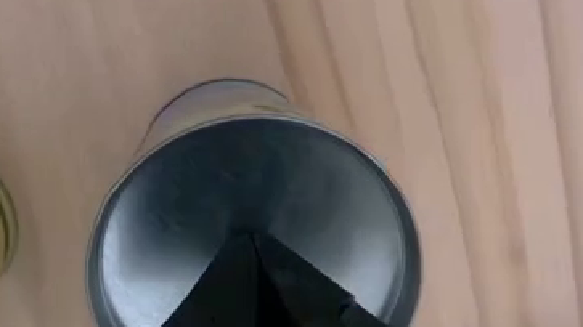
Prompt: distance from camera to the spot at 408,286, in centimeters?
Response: 12.0

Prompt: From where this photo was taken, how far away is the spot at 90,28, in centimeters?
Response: 20.5

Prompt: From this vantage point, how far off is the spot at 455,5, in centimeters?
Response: 24.5

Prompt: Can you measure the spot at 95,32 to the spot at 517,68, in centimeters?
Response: 19.1

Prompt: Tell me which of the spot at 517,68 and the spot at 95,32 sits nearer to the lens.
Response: spot at 95,32

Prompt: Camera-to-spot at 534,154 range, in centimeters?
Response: 27.1

